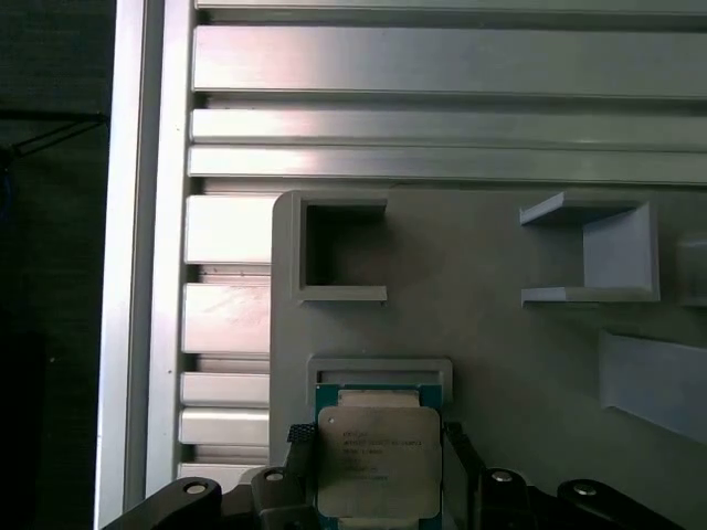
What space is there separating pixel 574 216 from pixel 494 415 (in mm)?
88

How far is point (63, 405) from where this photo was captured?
1020 mm

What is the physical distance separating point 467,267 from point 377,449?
0.085 meters

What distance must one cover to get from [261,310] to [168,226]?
57 mm

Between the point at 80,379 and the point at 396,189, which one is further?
the point at 80,379

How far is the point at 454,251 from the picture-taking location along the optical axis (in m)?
0.190

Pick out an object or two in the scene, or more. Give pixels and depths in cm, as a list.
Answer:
- fixture tray [497, 354]: 18.7 cm
- cpu [379, 462]: 15.0 cm

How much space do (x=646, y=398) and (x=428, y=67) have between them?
0.164 meters

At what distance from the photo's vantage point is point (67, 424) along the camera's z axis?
1018mm

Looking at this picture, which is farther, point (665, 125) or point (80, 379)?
point (80, 379)

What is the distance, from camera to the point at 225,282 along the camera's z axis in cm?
20.1

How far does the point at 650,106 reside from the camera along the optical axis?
20.0 centimetres

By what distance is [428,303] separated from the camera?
188mm

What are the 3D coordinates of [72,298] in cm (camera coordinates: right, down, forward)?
(-66.7, 7.0, 103.8)

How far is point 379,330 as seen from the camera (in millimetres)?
188

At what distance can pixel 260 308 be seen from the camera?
19.6 centimetres

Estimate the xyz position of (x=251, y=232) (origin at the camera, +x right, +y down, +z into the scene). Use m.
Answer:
(-0.045, -0.017, 0.198)
